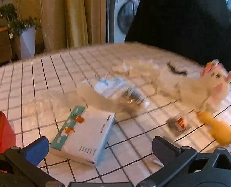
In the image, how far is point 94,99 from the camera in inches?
13.44

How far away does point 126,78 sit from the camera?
18.53 inches

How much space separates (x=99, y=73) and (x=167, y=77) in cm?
20.4

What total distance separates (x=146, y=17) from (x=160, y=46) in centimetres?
18.9

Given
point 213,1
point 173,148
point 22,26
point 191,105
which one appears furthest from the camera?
point 22,26

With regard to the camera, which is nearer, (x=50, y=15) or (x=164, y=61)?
(x=164, y=61)

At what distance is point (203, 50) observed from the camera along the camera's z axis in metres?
0.632

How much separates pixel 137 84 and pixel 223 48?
0.536m

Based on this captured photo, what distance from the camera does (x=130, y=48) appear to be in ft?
2.215

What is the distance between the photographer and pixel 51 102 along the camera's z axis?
14.37 inches

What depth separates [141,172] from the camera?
0.234 meters

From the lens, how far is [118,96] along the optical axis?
0.329 m

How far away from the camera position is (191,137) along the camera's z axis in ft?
0.973

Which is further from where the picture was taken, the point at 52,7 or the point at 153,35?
the point at 52,7

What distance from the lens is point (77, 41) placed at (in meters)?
1.630

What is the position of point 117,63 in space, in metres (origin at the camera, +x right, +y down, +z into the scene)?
(0.009, -0.104, 0.550)

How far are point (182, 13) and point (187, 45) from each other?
0.164 m

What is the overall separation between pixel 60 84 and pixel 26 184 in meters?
0.407

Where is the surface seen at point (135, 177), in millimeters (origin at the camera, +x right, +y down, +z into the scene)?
(34, 131, 227)

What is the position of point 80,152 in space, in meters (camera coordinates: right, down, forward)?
(-0.054, 0.094, 0.237)

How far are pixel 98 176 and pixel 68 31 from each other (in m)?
1.642

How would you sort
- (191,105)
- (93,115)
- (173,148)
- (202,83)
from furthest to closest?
(202,83), (191,105), (93,115), (173,148)

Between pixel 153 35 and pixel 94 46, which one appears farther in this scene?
pixel 153 35
